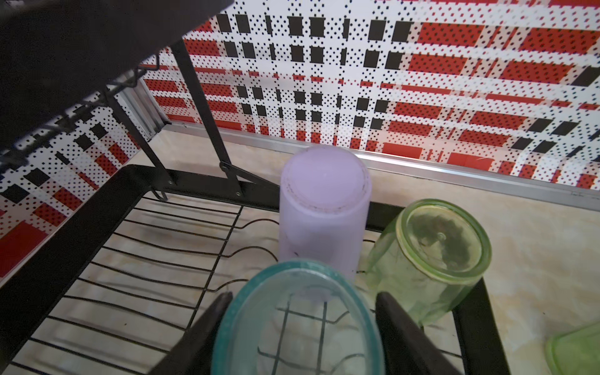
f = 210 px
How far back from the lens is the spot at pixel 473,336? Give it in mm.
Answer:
Close to 178mm.
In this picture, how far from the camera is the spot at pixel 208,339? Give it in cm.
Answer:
Roughly 6.6cm.
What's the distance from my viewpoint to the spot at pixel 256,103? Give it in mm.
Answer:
I'd say 406mm.
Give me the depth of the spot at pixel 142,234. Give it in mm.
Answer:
The depth is 281mm.
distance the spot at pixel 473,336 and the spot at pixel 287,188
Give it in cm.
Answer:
That's roughly 19.9cm.
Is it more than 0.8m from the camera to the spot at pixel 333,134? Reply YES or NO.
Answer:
NO
